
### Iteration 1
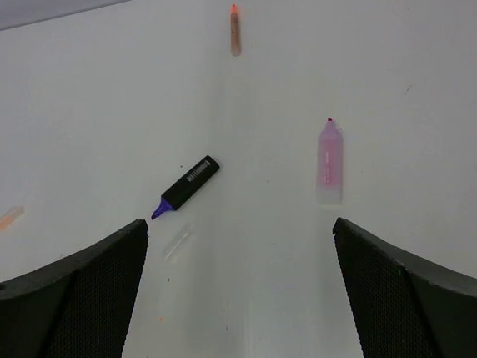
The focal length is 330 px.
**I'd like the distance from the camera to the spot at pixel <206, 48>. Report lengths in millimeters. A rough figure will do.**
488mm

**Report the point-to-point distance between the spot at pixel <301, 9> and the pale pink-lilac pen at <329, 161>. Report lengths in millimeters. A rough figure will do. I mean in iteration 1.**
252mm


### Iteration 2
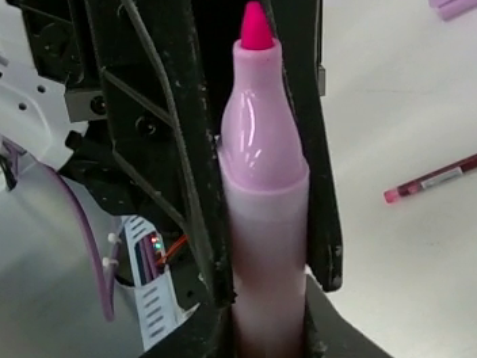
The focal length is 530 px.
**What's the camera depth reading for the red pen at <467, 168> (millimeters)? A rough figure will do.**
372mm

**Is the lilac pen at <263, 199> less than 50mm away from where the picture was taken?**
no

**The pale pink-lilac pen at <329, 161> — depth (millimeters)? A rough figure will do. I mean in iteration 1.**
357mm

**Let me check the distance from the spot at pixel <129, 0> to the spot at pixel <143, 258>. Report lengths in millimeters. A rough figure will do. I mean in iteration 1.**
610mm


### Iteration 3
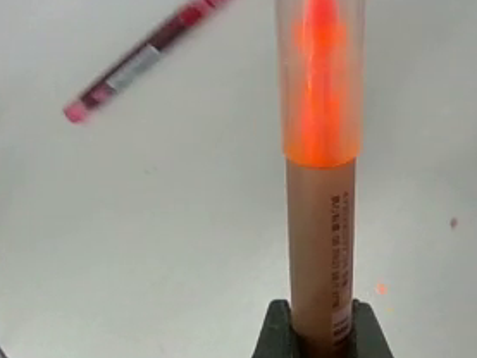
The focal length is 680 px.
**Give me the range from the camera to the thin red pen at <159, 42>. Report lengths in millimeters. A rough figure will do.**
330mm

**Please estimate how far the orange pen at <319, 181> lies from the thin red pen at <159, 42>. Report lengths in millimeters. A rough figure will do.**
230mm


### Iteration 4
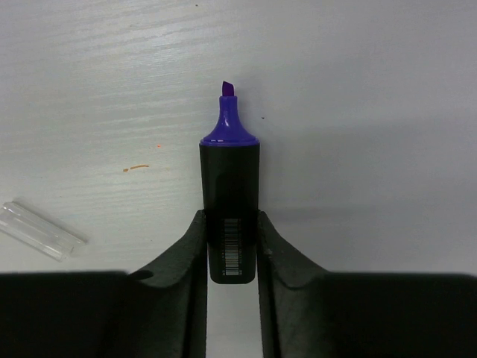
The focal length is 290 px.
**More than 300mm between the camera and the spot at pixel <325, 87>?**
no

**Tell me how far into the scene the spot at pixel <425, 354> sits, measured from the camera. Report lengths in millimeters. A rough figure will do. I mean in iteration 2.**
325mm

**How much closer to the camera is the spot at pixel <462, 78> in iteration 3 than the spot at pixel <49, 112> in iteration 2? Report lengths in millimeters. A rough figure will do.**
119mm

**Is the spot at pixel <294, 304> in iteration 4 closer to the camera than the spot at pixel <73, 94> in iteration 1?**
yes

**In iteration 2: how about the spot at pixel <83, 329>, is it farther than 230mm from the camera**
yes

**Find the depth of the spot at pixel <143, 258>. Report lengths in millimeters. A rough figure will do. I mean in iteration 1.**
144mm

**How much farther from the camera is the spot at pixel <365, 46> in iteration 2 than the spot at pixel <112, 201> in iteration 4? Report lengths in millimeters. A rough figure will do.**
347mm

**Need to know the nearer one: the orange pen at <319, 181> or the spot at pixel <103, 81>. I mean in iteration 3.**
the orange pen at <319, 181>

